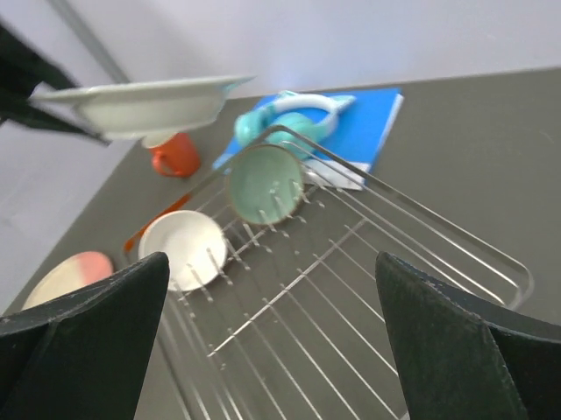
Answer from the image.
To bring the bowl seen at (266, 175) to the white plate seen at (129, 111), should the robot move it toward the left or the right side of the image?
left
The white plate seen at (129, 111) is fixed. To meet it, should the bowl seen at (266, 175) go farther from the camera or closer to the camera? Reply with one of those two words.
closer
